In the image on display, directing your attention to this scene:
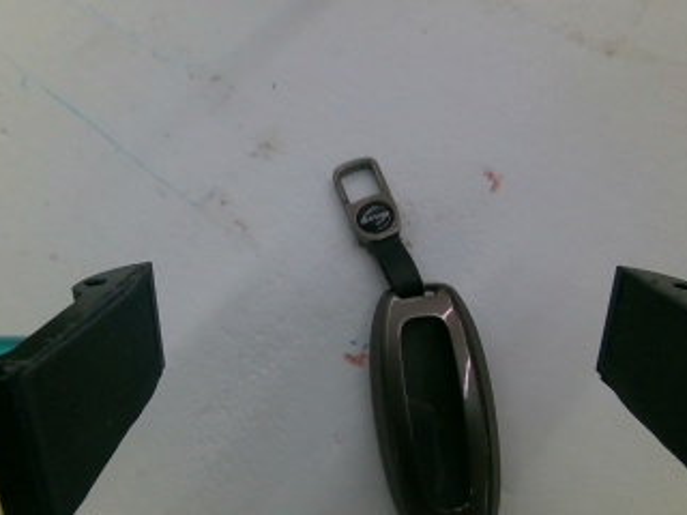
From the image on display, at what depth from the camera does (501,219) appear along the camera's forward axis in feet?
0.655

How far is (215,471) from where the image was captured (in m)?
0.174

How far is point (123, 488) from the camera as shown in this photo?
0.573 feet

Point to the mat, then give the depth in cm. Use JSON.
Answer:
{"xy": [252, 97], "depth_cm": 23.8}

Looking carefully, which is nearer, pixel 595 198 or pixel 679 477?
pixel 679 477

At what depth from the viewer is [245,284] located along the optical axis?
200mm

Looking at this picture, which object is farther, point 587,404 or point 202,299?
point 202,299

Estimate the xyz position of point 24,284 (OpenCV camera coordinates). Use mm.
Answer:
(-148, 12, 211)

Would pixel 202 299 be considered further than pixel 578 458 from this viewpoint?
Yes

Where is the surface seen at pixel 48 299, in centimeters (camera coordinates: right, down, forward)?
(-13.4, 1.9, 20.7)

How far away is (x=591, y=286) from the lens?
185 millimetres

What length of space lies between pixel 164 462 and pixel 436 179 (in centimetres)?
16.2

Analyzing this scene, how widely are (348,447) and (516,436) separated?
6.1 centimetres

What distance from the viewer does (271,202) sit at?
214 millimetres

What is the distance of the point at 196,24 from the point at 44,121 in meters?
0.099

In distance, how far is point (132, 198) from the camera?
22.3cm

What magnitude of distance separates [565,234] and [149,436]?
0.187 metres

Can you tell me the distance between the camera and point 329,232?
8.09 inches
